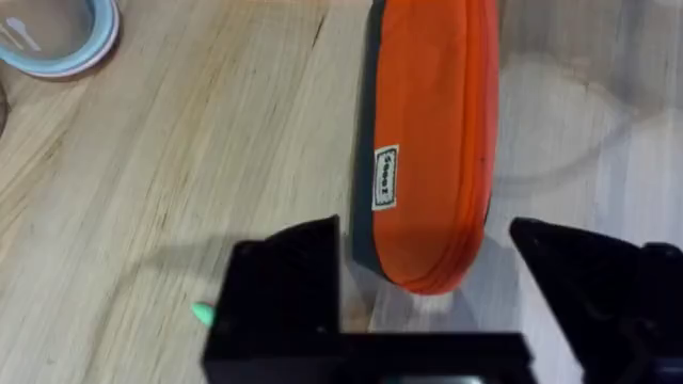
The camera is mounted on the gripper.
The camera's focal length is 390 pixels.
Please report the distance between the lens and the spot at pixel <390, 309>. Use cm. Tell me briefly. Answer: The spot at pixel <390, 309> sits about 25.1 centimeters away.
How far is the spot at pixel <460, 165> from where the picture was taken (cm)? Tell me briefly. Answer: Maybe 18.5 centimeters.
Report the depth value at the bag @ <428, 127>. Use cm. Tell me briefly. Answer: Depth: 19.7 centimeters.
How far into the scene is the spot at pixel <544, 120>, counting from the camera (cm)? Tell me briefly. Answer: Around 29.1 centimeters.
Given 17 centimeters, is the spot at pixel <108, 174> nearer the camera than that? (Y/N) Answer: N.
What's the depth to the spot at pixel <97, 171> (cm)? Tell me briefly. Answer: It's about 25.5 centimeters away.
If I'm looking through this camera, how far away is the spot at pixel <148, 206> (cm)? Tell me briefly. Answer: 25.2 centimeters, roughly.
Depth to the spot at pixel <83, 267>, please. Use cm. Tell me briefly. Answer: 24.1 centimeters from the camera.
